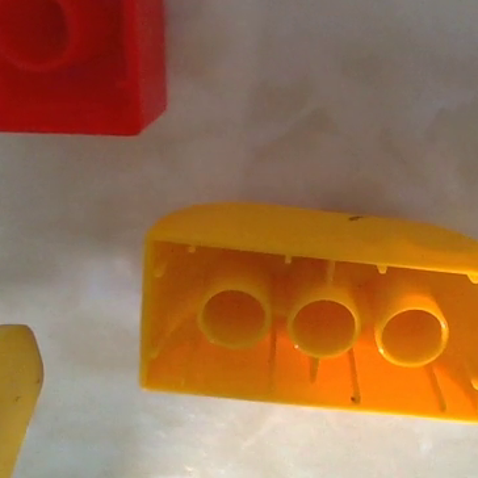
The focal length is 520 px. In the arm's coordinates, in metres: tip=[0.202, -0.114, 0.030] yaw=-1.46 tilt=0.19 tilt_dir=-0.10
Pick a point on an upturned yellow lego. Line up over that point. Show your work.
Upturned yellow lego: at (326, 314)
Where the gripper would land: (295, 355)
Error right in the picture ≈ 0.006 m
Error up in the picture ≈ 0.007 m
Picture right, in the arm's axes = (cos(yaw), sin(yaw)) = (cos(-1.46), sin(-1.46)) = (0.111, -0.994)
Picture up, in the arm's axes = (-sin(yaw), cos(yaw)) = (0.994, 0.111)
Move = error right × picture right + error up × picture up = 0.006 × (0.111, -0.994) + 0.007 × (0.994, 0.111) = (0.008, -0.005) m
Goal = tip + move = (0.202, -0.114) + (0.008, -0.005) = (0.210, -0.119) m
Distance to move = √(0.008² + (-0.005)²) = 0.009 m
Already lined up (within 0.02 m)? 0.009 < 0.02, so yes
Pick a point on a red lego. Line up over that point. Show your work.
Red lego: at (37, 19)
Where the gripper would land: (295, 355)
Error right in the picture ≈ -0.040 m
Error up in the picture ≈ 0.059 m
Picture right, in the arm's axes = (cos(yaw), sin(yaw)) = (cos(-1.46), sin(-1.46)) = (0.111, -0.994)
Picture up, in the arm's axes = (-sin(yaw), cos(yaw)) = (0.994, 0.111)
Move = error right × picture right + error up × picture up = -0.040 × (0.111, -0.994) + 0.059 × (0.994, 0.111) = (0.054, 0.046) m
Goal = tip + move = (0.202, -0.114) + (0.054, 0.046) = (0.256, -0.068) m
Distance to move = √(0.054² + 0.046²) = 0.071 m
Already lined up (within 0.02 m)? 0.071 ≥ 0.02, so no
